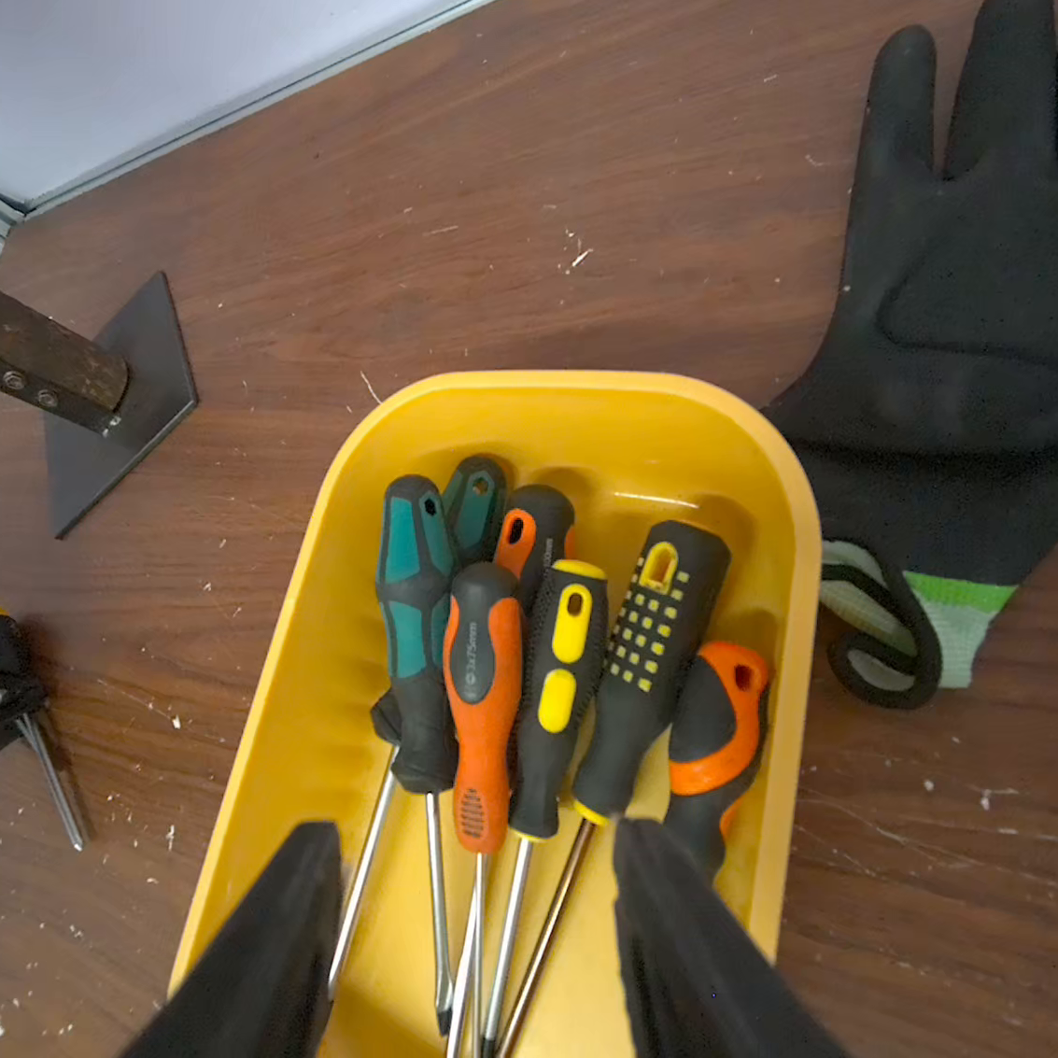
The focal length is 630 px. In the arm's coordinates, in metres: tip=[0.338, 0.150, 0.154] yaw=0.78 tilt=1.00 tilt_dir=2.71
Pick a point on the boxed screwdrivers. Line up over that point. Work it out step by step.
Boxed screwdrivers: at (484, 673)
Where the gripper would land: (674, 840)
Offset right in the picture ≈ -0.041 m
Offset up in the picture ≈ 0.045 m
Picture right, in the arm's axes = (cos(yaw), sin(yaw)) = (cos(0.78), sin(0.78)) = (0.711, 0.703)
Picture up, in the arm's axes = (-sin(yaw), cos(yaw)) = (-0.703, 0.711)
Move = offset right · picture right + offset up · picture up = -0.041 · (0.711, 0.703) + 0.045 · (-0.703, 0.711) = (-0.061, 0.003) m
Goal = tip + move = (0.338, 0.150) + (-0.061, 0.003) = (0.277, 0.153) m
Length of the move = √((-0.061)² + 0.003²) = 0.061 m
Lined up before moving (within 0.02 m)? 0.061 ≥ 0.02, so no
